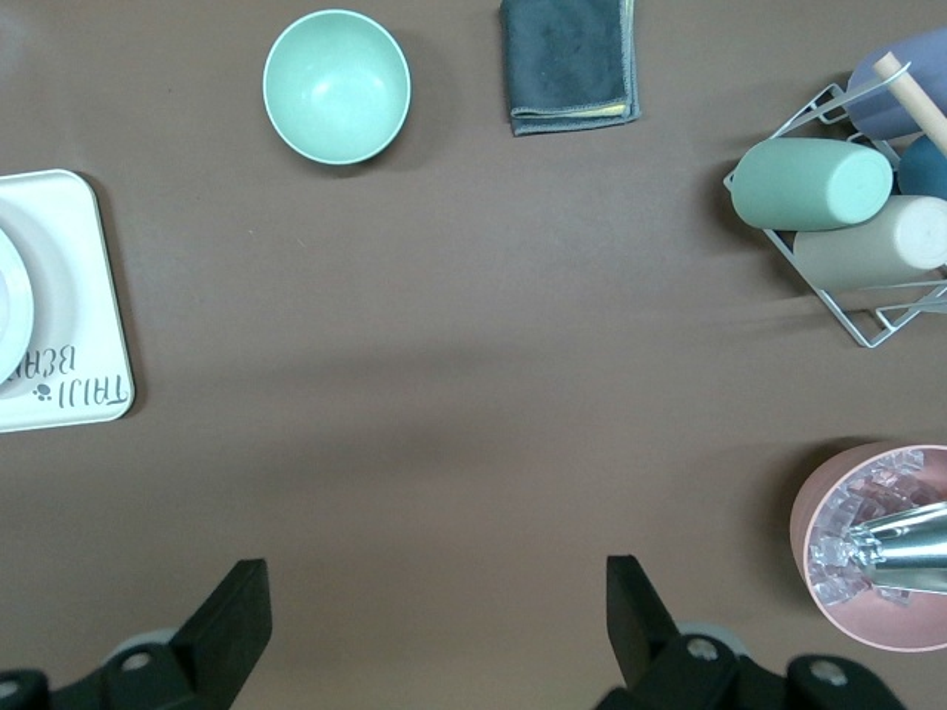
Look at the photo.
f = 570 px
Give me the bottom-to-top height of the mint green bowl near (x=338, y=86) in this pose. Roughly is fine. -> It stands 5 cm high.
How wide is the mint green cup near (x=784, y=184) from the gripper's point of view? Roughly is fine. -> Just about 7 cm.
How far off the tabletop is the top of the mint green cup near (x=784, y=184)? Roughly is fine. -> Its top is 16 cm up.
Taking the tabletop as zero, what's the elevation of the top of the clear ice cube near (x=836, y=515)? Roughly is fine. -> Its top is 6 cm up.
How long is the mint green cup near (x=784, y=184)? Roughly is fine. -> Estimated 12 cm.
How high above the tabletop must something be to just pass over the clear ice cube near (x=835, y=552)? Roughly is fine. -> Its top is 6 cm up.
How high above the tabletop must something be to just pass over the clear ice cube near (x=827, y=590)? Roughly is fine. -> It reaches 6 cm.
